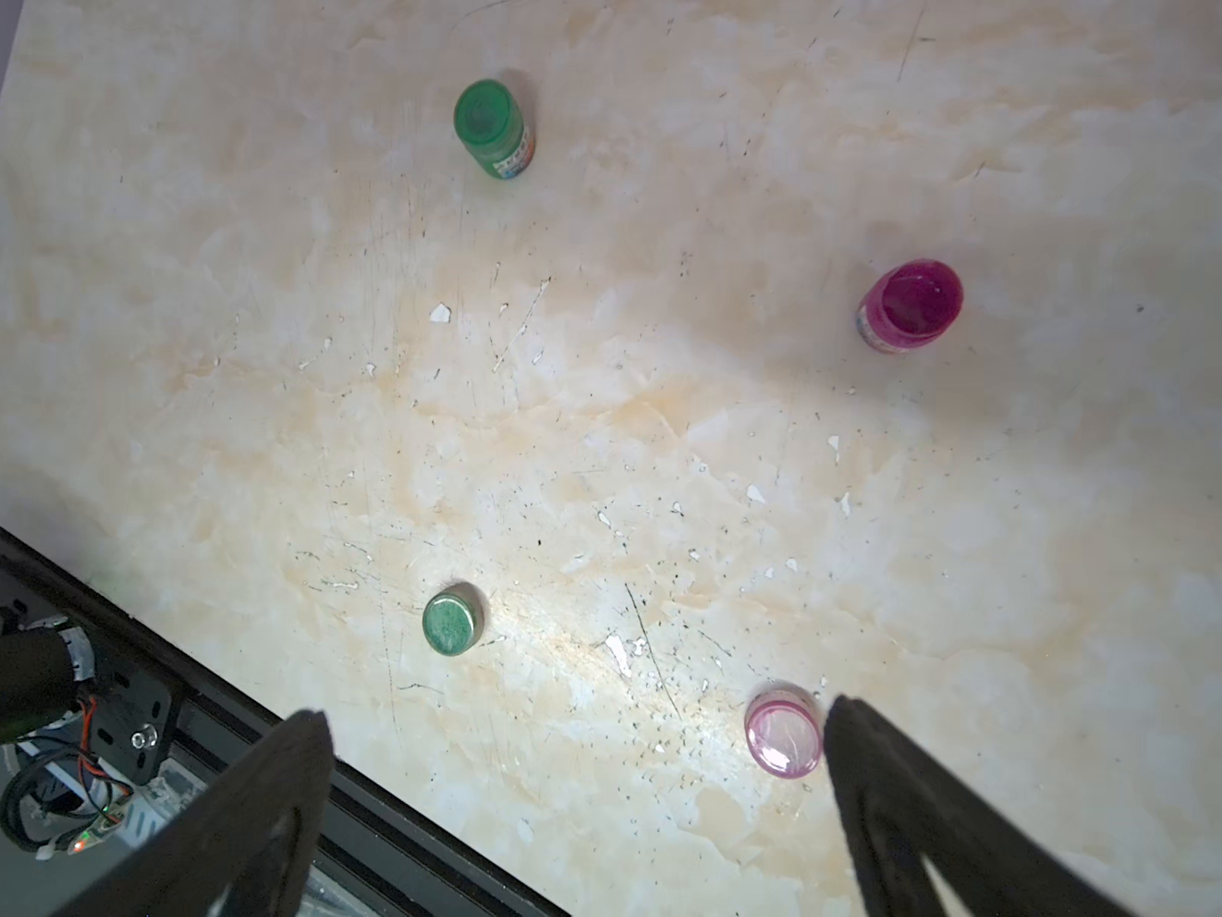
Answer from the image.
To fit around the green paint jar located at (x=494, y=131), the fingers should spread 33 millimeters.
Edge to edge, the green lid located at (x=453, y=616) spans 35 millimeters.
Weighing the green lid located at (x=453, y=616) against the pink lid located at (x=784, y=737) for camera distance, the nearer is the pink lid.
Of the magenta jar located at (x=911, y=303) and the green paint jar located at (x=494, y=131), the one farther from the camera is the green paint jar.
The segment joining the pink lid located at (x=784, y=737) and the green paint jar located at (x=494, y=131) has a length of 310 millimeters.
